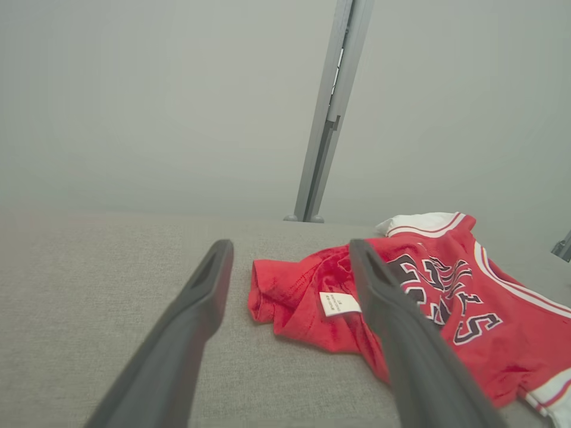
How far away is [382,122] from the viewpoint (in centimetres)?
68.0

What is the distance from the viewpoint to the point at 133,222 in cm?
37.7

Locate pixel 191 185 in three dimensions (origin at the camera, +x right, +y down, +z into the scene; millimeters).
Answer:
(-202, -62, 642)

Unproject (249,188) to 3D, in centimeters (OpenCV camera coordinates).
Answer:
(-8.2, -5.8, 67.6)

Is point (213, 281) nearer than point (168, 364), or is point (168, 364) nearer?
point (168, 364)

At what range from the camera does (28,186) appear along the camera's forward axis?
569mm

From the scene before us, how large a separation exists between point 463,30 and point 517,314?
0.615 meters

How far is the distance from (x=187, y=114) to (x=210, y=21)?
0.166m

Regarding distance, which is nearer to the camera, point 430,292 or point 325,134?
point 430,292

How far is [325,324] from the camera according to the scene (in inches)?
9.13

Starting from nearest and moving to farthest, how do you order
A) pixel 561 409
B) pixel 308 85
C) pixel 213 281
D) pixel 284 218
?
1. pixel 213 281
2. pixel 561 409
3. pixel 308 85
4. pixel 284 218

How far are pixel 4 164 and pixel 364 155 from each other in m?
0.737

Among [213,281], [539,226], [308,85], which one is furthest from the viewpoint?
[539,226]

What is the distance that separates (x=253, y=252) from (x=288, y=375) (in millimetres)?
162

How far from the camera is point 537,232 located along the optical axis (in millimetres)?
902

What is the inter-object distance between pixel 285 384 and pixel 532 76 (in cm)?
90.5

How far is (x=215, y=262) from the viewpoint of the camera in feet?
0.291

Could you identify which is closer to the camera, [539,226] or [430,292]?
[430,292]

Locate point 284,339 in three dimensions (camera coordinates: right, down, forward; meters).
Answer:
(-0.001, 0.103, 0.232)

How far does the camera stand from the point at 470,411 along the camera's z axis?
0.049 meters

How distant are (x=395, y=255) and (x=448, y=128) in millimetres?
562

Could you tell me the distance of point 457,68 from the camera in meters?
0.649

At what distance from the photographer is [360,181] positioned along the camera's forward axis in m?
0.736
